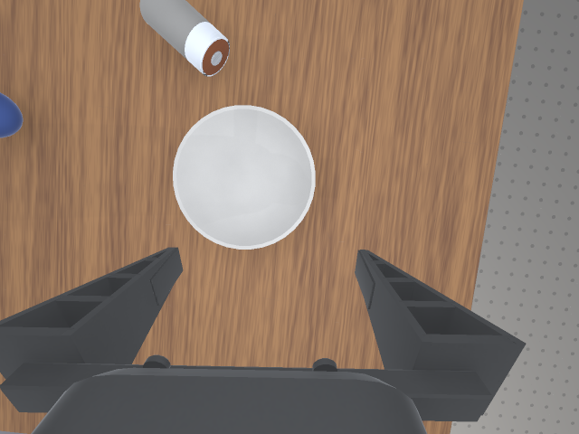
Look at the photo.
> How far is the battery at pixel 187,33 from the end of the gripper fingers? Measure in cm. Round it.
18
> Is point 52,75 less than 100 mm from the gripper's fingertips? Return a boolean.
false
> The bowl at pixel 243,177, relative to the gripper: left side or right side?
left
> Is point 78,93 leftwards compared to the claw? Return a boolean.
true
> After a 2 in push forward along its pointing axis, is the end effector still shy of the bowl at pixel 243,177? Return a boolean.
true
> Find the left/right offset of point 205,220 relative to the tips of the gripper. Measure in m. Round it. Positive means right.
-0.06
